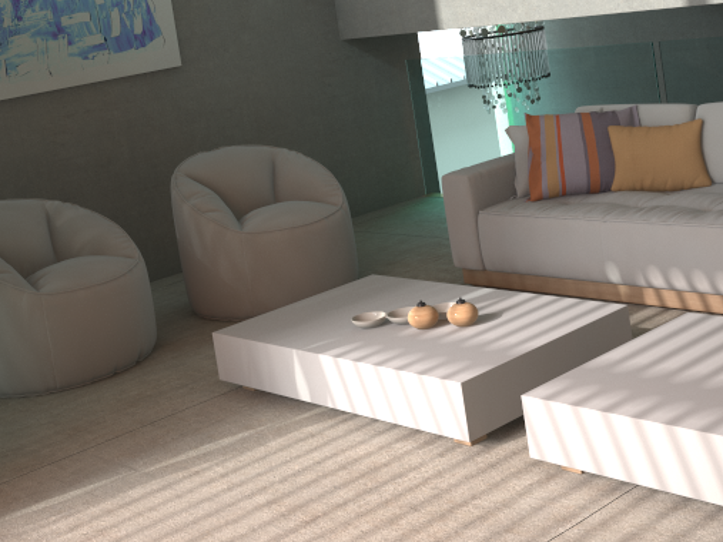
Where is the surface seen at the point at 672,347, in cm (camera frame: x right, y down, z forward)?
(102, 24, 424)

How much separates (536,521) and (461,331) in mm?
1135

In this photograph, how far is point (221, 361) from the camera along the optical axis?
209 inches

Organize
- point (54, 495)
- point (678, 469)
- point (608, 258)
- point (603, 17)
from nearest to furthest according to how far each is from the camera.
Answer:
point (678, 469) < point (54, 495) < point (608, 258) < point (603, 17)

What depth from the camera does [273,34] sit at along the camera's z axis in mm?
8026

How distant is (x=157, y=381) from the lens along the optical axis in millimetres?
5630

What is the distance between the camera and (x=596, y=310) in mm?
4771

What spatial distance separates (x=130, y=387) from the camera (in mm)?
5613

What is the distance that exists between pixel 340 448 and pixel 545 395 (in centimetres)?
87

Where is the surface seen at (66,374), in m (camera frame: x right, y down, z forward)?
(-1.29, 0.44, 5.67)

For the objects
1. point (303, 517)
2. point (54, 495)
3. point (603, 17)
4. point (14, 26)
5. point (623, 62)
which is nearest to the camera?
point (303, 517)

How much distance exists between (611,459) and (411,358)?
0.95 m

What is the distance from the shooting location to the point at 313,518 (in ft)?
13.1

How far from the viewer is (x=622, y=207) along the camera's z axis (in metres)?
5.70

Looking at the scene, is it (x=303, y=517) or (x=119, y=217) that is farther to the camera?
(x=119, y=217)

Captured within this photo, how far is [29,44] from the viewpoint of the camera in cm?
690

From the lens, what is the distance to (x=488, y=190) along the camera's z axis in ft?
20.4

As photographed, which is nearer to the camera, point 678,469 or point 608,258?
point 678,469

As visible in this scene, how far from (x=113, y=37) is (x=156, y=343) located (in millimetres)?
2010

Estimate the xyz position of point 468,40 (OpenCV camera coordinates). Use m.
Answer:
(0.76, -1.61, 8.77)

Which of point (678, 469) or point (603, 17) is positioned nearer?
point (678, 469)

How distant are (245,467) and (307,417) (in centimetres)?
45

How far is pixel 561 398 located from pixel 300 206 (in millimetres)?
2804
